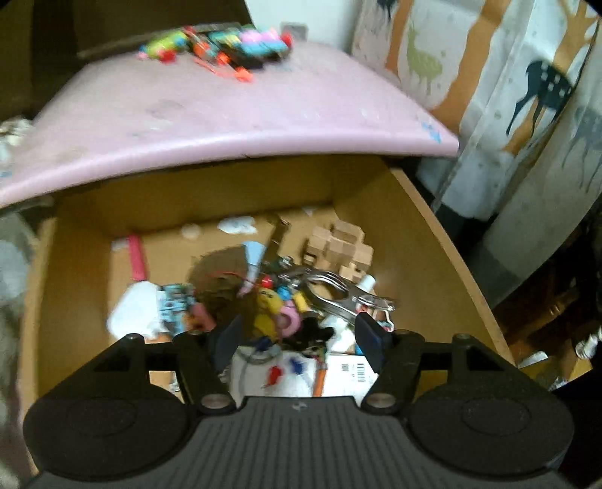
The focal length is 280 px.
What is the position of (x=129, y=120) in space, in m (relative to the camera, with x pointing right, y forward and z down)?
(-0.145, 0.191, -0.111)

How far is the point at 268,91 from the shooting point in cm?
24.3

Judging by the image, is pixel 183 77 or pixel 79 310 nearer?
pixel 79 310

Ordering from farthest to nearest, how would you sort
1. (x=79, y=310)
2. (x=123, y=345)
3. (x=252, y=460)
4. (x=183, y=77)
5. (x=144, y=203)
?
(x=144, y=203) > (x=183, y=77) > (x=79, y=310) > (x=123, y=345) > (x=252, y=460)

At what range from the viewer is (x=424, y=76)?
0.268 meters

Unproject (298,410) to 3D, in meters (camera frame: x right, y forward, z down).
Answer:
(0.000, 0.056, 0.036)

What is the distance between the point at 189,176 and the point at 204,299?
14.5 centimetres

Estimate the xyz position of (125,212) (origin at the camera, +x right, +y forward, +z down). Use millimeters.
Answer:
(-215, 301, -47)

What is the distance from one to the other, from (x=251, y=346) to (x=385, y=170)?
23.0 centimetres

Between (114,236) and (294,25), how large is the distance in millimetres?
500

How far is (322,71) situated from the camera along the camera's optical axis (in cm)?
30.6

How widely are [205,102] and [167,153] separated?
0.078 metres

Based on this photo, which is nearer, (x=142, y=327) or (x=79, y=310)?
(x=79, y=310)

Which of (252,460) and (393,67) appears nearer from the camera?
(252,460)

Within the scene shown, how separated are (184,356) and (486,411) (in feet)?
0.286

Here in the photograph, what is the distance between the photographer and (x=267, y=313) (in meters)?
0.272

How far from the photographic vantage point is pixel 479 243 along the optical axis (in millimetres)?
350

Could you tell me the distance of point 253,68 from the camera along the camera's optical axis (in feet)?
0.913

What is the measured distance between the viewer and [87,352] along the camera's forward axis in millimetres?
206

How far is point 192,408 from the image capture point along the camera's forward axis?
0.182ft

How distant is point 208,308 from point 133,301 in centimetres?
11.9

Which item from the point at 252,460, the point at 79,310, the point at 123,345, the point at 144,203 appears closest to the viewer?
the point at 252,460

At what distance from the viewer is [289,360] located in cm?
26.1
